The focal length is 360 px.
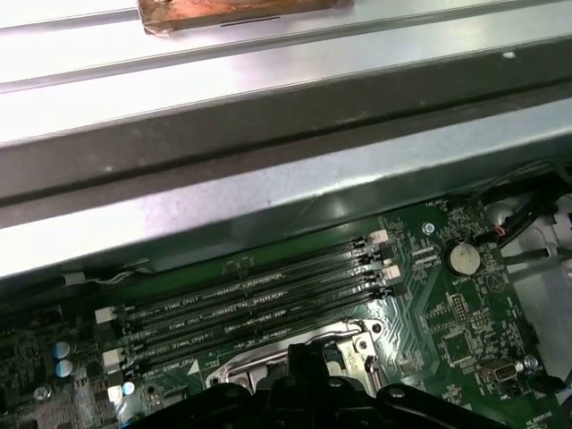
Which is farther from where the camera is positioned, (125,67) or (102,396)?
(125,67)

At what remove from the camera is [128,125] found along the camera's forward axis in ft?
0.177

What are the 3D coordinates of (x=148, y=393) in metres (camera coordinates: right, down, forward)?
(-0.071, 0.091, 0.183)

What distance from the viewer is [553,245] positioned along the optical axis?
24.7cm

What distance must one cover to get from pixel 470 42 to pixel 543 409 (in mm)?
266

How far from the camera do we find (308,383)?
0.368ft

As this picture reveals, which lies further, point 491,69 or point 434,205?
point 434,205

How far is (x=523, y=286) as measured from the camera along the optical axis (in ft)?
0.791

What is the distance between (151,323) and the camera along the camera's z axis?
0.188 m

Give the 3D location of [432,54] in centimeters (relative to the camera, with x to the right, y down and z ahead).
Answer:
(11.4, -12.9, 27.3)

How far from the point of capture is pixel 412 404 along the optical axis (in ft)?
0.332

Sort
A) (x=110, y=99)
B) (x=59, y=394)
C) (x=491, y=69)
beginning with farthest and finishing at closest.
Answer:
(x=110, y=99) → (x=59, y=394) → (x=491, y=69)

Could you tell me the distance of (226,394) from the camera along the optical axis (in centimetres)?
10.3

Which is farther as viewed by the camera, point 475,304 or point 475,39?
point 475,39

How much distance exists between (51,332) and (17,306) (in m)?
0.030

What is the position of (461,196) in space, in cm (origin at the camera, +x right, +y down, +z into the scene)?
(11.5, -1.5, 22.9)

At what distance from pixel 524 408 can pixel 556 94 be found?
217mm

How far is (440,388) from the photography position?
0.671ft

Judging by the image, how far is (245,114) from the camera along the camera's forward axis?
5.7 centimetres

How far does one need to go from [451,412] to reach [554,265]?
0.209m

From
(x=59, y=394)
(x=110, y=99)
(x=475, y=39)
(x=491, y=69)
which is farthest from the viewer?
(x=475, y=39)

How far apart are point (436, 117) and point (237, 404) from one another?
90 mm

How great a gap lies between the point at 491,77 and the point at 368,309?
0.533ft
